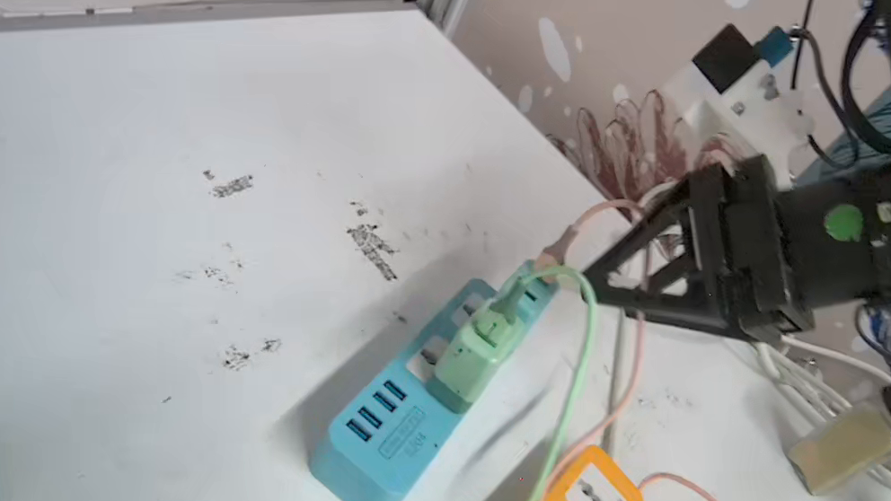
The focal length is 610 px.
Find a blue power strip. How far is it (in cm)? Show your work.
Position in the image: (383, 441)
Edge pixels: (383, 368), (456, 425)
Apparent size = √((456 - 383)² + (425 - 368)²) = 93 px
Real size ≈ 4.7 cm
Depth = focal length × real size / apparent size = 610 × 4.7 / 93 = 30.8 cm
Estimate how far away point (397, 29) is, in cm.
59.6
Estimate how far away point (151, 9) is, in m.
0.463
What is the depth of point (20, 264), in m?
0.285
